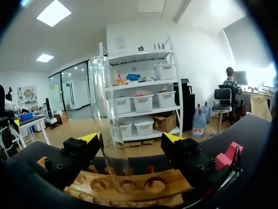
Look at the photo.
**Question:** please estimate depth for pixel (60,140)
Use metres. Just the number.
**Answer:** 1.604

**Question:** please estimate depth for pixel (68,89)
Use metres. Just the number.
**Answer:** 3.407

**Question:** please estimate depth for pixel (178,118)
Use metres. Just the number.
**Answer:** 1.458

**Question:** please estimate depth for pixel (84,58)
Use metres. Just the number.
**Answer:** 2.927

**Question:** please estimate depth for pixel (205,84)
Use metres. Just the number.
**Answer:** 1.612

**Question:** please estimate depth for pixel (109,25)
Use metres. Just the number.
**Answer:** 1.566

